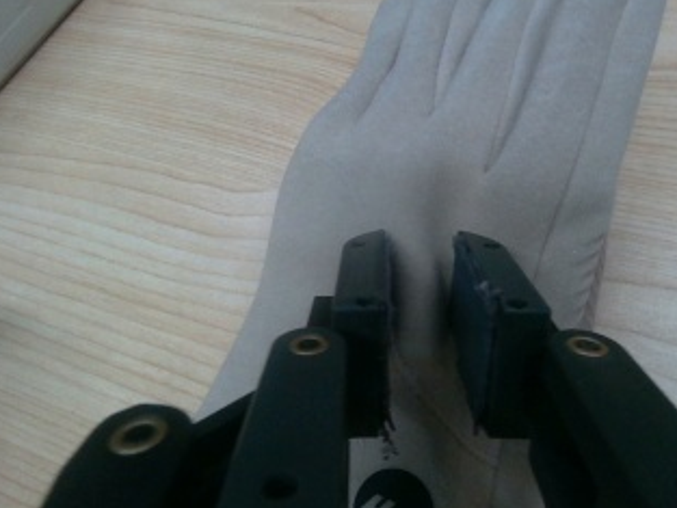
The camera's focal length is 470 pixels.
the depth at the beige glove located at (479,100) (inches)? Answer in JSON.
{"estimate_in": 4.5}
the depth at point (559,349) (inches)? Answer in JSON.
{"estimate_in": 2.6}
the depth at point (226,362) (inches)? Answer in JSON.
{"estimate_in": 5.3}
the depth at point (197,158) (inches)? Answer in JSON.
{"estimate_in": 7.3}
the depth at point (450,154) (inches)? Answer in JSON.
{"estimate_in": 4.2}
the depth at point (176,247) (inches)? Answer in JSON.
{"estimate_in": 6.6}
